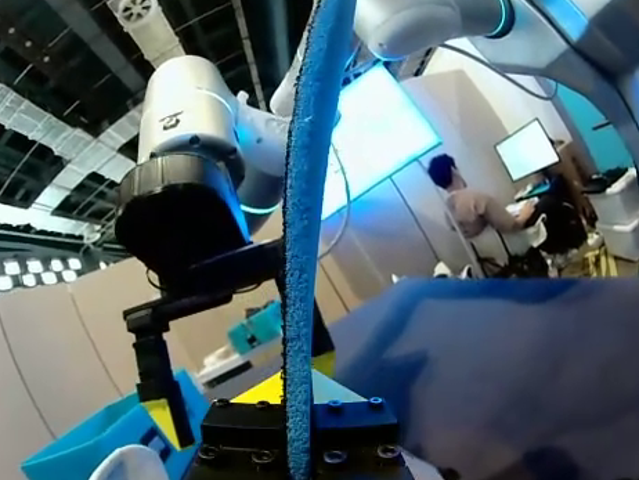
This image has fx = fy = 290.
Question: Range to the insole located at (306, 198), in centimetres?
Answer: Somewhere near 6cm.

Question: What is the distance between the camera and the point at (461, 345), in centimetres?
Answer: Its depth is about 35cm.

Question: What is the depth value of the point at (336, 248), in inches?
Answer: 88in or so.

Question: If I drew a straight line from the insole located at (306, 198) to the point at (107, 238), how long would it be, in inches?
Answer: Somewhere around 330in.

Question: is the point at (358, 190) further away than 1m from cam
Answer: yes

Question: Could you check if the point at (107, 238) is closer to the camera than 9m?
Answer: yes

